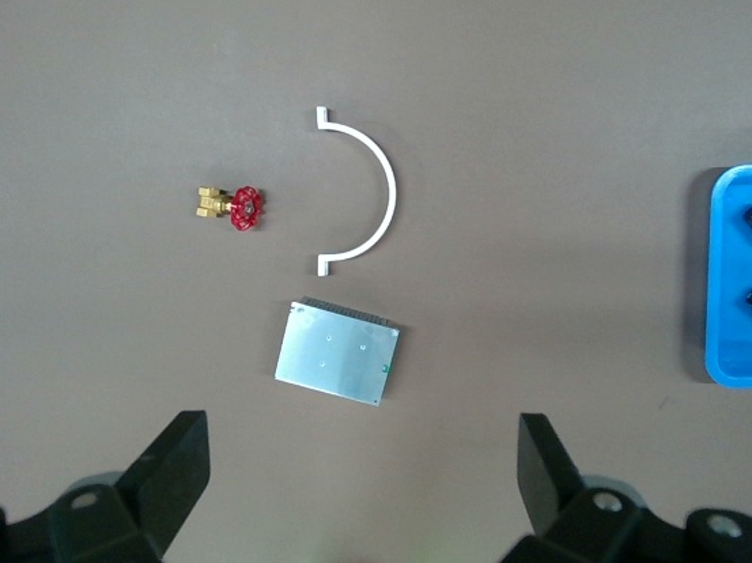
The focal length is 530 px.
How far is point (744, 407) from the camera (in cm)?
65.4
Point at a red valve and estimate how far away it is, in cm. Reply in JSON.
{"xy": [234, 206], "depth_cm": 60.0}
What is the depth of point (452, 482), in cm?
67.6
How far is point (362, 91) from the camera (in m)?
0.620
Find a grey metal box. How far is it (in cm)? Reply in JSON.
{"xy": [337, 351], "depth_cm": 62.3}
